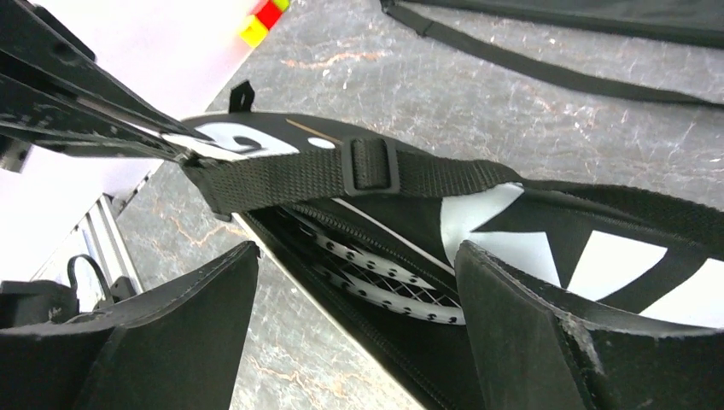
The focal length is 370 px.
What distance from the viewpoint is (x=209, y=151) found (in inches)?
7.14

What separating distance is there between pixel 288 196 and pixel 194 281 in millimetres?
45

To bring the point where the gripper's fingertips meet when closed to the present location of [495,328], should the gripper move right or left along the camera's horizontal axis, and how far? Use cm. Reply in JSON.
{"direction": "right", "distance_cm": 4.0}

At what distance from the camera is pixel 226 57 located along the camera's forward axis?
66.3 centimetres

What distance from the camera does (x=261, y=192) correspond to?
133 mm

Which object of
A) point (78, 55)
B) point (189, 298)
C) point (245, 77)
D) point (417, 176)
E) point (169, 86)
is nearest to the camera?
point (189, 298)

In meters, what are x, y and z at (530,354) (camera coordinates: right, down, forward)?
(0.039, 0.034, 0.083)

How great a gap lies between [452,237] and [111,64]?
2.057 feet

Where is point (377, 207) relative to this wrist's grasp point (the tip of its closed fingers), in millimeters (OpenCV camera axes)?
(9, -16, 5)

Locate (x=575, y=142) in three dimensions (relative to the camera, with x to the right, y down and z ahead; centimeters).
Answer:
(18.0, -5.4, 30.6)

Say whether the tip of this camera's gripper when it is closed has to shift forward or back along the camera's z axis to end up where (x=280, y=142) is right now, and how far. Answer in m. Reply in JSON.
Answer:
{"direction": "forward", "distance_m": 0.087}

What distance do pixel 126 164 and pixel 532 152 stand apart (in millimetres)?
656

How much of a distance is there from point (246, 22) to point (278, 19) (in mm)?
65

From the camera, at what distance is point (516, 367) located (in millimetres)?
91

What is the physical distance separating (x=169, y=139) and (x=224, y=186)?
81 millimetres

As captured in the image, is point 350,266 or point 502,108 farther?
point 502,108

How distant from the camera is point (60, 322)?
37.2 cm

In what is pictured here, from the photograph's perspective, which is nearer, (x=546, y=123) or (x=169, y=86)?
(x=546, y=123)

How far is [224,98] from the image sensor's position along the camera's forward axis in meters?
0.590

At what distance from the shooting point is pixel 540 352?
0.079 m

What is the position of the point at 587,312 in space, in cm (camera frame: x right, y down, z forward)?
(4.8, 2.2, 7.7)

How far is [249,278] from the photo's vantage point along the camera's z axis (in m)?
0.135

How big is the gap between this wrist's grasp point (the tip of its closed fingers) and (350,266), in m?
0.018

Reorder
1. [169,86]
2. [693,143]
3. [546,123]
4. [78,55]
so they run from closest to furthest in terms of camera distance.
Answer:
[78,55] → [693,143] → [546,123] → [169,86]

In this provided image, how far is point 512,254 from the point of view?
0.157 meters

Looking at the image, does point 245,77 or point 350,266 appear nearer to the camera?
point 350,266

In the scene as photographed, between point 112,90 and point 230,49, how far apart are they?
21.70 inches
